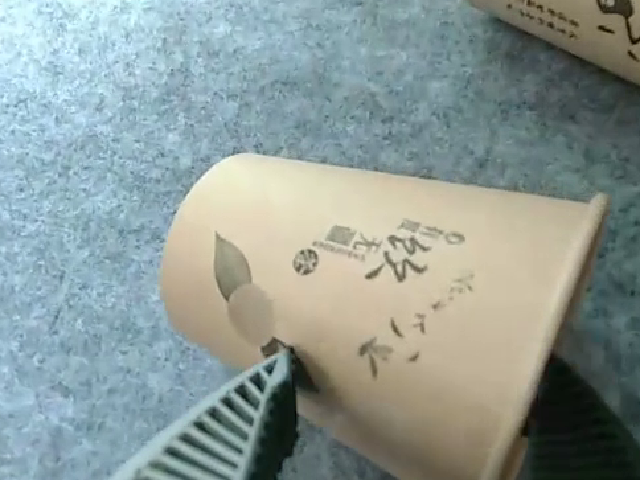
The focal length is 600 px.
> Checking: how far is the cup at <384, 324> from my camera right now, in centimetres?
The cup at <384, 324> appears at a camera distance of 12.0 cm.
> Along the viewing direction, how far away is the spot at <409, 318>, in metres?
Measured from the camera, the spot at <409, 318> is 0.117 m away.
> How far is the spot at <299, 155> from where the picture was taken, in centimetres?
The spot at <299, 155> appears at a camera distance of 18.7 cm.
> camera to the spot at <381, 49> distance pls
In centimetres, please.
In camera coordinates, the spot at <381, 49> has a depth of 18.6 cm.
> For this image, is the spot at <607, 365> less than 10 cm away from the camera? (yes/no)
No.
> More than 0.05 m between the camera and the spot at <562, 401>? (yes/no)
Yes.
